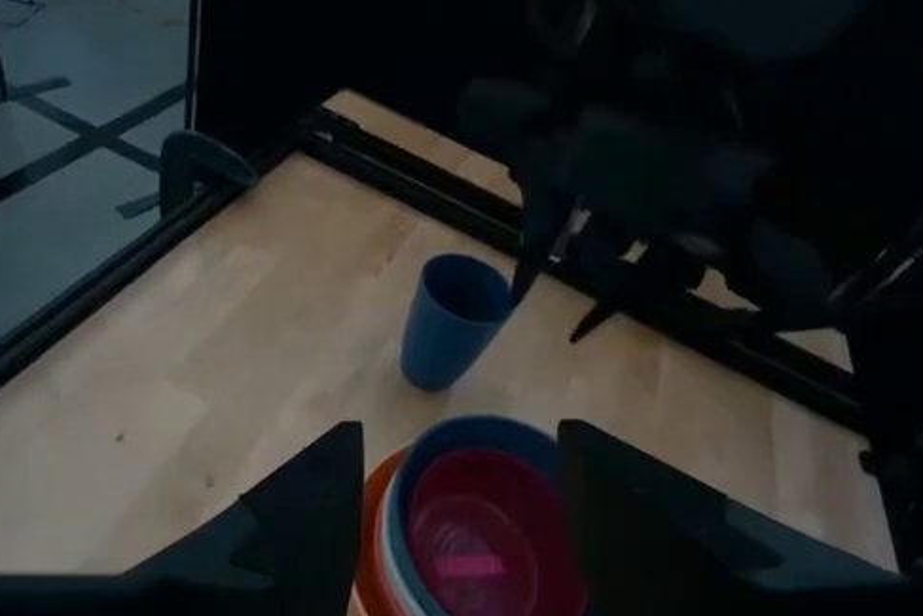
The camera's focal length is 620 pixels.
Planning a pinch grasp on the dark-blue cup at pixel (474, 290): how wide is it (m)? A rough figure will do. Approximately 0.07 m.
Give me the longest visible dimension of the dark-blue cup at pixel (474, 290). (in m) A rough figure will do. Approximately 0.12 m.
